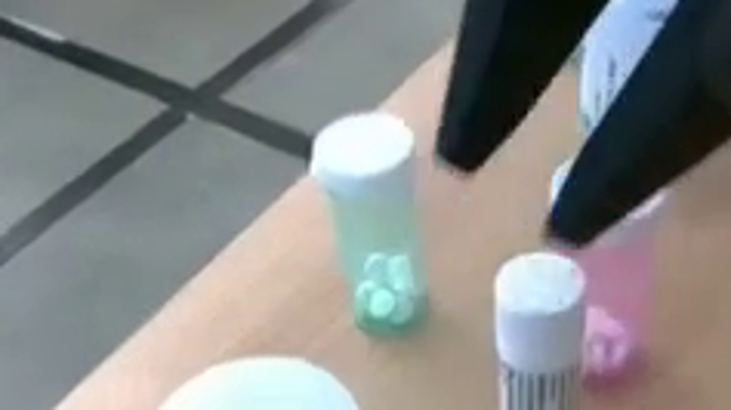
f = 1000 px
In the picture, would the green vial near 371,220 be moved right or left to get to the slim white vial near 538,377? Right
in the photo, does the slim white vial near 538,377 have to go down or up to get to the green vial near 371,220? Up
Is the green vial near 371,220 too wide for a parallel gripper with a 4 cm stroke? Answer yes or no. No
